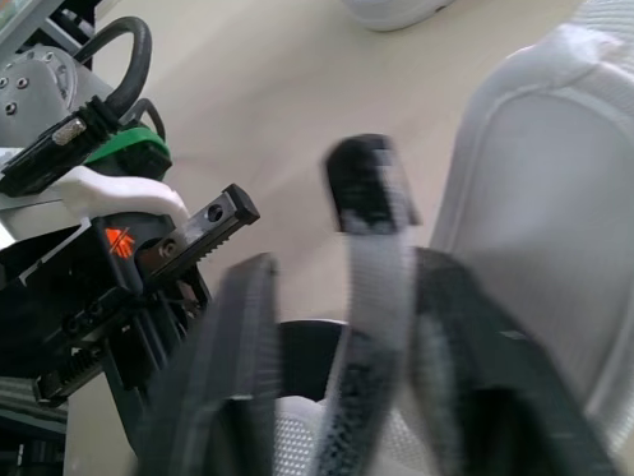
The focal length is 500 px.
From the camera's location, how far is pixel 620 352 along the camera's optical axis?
0.08m

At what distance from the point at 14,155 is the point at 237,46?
24.7cm

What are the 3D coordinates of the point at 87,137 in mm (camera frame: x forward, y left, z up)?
(117, 55, 24)

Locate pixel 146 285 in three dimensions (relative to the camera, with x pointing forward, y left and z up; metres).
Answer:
(0.158, 0.055, -0.015)

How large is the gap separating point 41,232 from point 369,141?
0.09m

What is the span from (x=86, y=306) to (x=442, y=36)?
0.19 meters

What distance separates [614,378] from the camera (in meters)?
0.08

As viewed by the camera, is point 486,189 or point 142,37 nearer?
point 486,189

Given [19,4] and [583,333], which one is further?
[19,4]

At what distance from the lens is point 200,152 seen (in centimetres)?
30.6

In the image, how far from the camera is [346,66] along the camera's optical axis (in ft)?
0.86

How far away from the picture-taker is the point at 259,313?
77 millimetres

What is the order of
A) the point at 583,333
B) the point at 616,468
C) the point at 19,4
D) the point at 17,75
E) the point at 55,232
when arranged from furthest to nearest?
the point at 19,4, the point at 17,75, the point at 55,232, the point at 583,333, the point at 616,468

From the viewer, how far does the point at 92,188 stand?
0.15 meters

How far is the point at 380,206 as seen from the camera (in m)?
0.09

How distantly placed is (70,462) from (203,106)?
0.727 feet

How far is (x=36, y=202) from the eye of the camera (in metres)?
0.12

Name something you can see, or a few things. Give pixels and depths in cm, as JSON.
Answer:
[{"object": "raised strap", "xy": [366, 341], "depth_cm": 8.1}]
